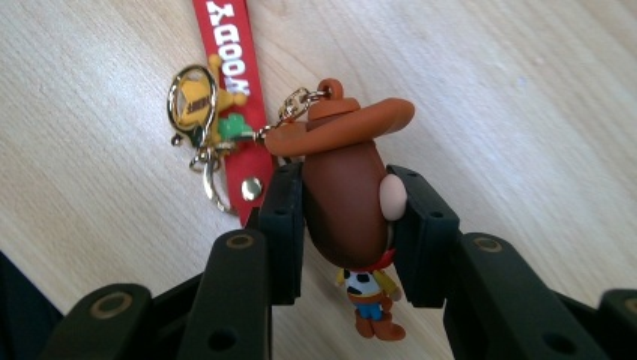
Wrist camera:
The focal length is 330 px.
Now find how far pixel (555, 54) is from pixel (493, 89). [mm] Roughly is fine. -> The distance from pixel (493, 89) to pixel (555, 54) is 25 millimeters.
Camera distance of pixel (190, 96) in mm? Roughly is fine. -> From the lens, pixel (190, 96) is about 110 millimeters away.
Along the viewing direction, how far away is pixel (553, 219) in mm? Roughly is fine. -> The distance between the lens and pixel (553, 219) is 119 millimeters.
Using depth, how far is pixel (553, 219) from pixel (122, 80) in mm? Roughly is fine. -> The direct distance between pixel (553, 219) and pixel (122, 80) works out to 164 millimeters.
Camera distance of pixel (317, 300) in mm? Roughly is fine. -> Relative to the camera, pixel (317, 300) sits at a depth of 120 millimeters.
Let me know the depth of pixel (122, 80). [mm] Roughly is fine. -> Along the camera's viewing axis, pixel (122, 80) is 115 millimeters out.
